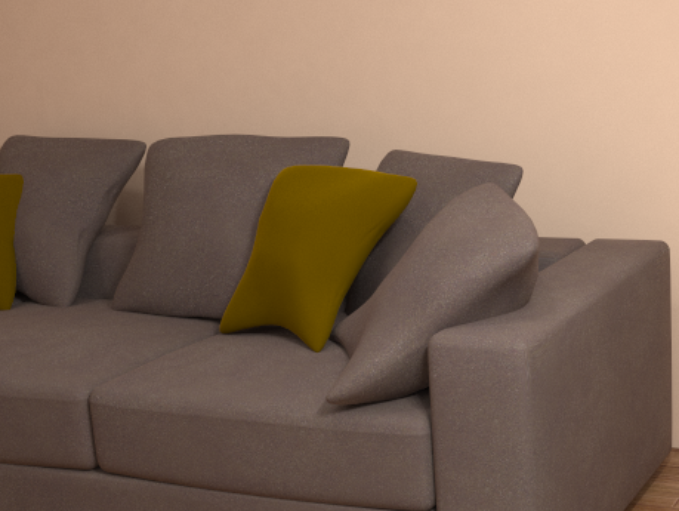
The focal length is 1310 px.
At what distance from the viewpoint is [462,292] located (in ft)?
10.1

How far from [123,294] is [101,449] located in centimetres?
93

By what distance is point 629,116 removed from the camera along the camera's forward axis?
4.19 meters

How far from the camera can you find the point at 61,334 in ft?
13.5

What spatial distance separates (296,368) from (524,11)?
59.6 inches

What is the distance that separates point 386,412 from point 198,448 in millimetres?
550

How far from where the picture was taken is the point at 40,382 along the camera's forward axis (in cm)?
370

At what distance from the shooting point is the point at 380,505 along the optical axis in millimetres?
3213

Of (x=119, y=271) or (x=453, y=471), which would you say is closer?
(x=453, y=471)

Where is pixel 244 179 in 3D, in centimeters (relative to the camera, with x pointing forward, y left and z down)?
(423, 30, -24)

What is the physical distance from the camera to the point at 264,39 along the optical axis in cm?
480

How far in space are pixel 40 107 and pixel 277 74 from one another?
111 cm

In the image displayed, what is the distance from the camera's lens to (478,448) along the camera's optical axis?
305 cm

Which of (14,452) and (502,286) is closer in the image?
(502,286)

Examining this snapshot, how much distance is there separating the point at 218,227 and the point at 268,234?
1.17ft

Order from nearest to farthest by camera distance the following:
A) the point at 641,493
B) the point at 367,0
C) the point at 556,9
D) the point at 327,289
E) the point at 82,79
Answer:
the point at 327,289
the point at 641,493
the point at 556,9
the point at 367,0
the point at 82,79

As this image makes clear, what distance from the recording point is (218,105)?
495 centimetres

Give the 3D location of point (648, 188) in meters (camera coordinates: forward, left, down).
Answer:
(4.21, -1.00, -0.22)

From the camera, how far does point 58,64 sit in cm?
527

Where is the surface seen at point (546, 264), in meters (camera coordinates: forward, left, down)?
(3.94, -0.63, 0.03)

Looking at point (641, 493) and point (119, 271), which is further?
point (119, 271)

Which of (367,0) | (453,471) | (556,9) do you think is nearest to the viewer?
(453,471)

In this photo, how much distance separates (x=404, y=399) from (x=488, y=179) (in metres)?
0.77
